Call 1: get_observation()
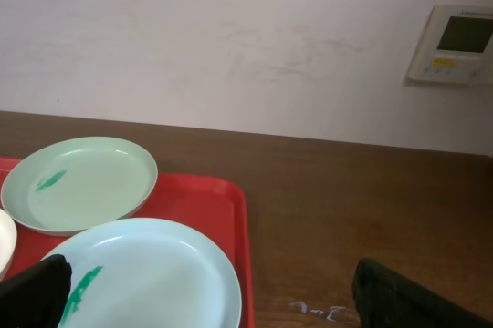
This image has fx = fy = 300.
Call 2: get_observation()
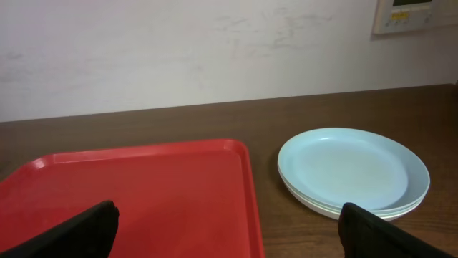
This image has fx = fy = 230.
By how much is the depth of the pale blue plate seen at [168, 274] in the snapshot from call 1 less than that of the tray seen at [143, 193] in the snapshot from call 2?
5.9 centimetres.
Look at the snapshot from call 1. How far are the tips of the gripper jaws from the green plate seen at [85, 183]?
34.8 centimetres.
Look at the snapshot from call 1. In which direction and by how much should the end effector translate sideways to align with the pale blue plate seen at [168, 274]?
4.1 centimetres left.
